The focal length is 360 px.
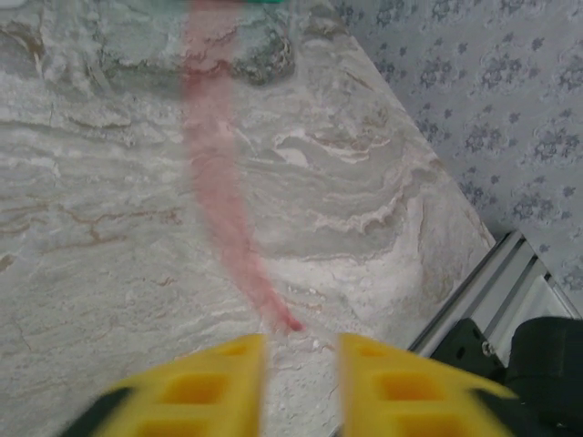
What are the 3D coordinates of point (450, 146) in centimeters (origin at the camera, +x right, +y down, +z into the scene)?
(23.1, -10.9, 53.2)

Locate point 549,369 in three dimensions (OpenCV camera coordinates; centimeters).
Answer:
(14.5, 8.6, 20.1)

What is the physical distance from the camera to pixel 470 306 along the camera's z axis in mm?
381

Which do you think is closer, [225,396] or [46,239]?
[225,396]

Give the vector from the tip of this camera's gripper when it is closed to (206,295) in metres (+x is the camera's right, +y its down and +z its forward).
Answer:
(-0.063, 0.017, 0.152)

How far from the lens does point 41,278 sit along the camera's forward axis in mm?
202

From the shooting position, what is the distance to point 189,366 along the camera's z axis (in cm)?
7.2

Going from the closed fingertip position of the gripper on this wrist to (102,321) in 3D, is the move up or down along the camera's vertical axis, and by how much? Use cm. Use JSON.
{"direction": "down", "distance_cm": 2.5}

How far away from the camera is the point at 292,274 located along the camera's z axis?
28.7 centimetres

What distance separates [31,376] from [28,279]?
51 mm

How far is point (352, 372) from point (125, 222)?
209 millimetres

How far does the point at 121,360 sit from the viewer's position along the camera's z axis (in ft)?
0.67

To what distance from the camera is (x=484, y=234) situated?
0.46 meters

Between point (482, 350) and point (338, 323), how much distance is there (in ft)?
0.55

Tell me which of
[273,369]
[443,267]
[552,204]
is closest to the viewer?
[273,369]

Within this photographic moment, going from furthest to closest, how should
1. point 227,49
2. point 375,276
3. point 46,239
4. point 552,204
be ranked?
point 552,204 → point 227,49 → point 375,276 → point 46,239

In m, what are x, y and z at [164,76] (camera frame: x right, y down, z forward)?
(-0.113, -0.122, 0.305)

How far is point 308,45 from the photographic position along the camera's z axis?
432 mm

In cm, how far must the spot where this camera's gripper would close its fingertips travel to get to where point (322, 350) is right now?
19.1

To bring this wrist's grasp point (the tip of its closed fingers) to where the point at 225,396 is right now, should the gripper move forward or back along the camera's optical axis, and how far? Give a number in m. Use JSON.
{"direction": "back", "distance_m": 0.031}

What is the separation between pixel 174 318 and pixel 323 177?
0.634ft

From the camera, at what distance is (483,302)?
39.5 centimetres

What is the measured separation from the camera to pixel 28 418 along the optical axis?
0.574 ft

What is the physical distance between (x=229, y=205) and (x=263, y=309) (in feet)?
0.28

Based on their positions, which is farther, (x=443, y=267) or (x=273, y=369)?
(x=443, y=267)

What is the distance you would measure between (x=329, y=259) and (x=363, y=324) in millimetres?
61

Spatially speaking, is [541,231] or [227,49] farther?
[541,231]
